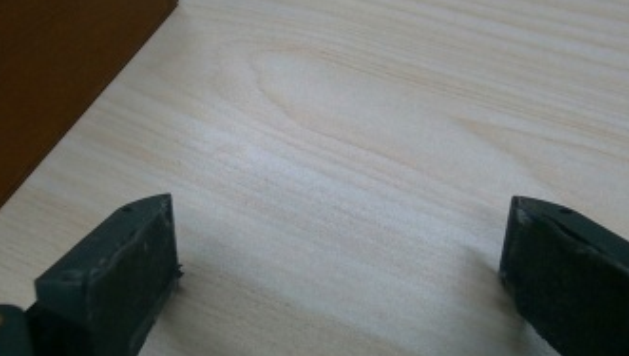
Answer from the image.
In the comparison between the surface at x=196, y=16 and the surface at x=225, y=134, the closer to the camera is the surface at x=225, y=134.
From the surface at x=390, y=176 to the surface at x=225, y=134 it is 50 mm.
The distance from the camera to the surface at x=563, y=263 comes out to 72 mm.
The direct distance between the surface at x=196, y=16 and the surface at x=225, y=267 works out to 97 mm.
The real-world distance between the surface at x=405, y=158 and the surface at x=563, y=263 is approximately 54 mm.
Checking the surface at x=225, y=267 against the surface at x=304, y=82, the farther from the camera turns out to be the surface at x=304, y=82.
